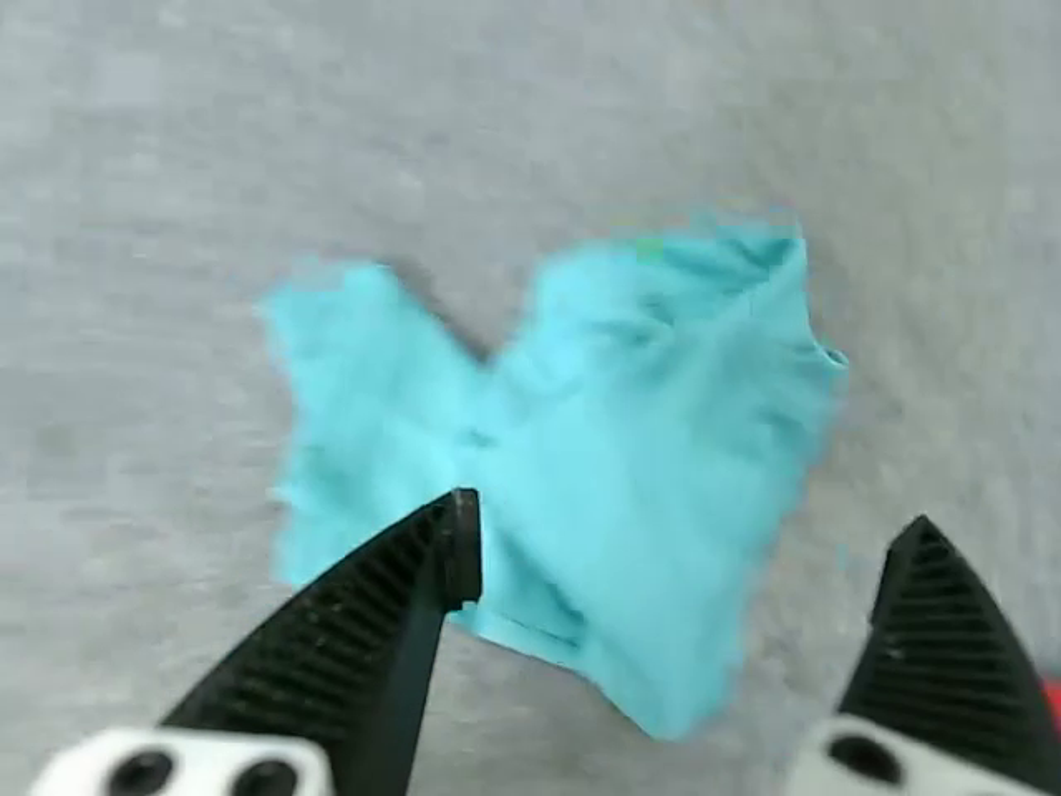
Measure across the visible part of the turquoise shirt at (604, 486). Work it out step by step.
Physical span ~ 20.0 cm
Opposite edges: (286, 504), (805, 476)
Apparent span = sqrt((805 - 286)**2 + (504 - 476)**2) = 520 px
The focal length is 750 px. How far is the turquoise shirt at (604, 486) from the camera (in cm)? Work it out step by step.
Depth = focal length * physical span / apparent span = 750 * 20.0 / 520 = 28.8 cm
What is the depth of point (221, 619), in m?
0.279
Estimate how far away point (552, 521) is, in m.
0.268
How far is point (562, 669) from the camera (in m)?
0.295
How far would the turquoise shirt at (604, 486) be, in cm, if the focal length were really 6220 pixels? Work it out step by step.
Depth = focal length * physical span / apparent span = 6220 * 20.0 / 520 = 239.2 cm
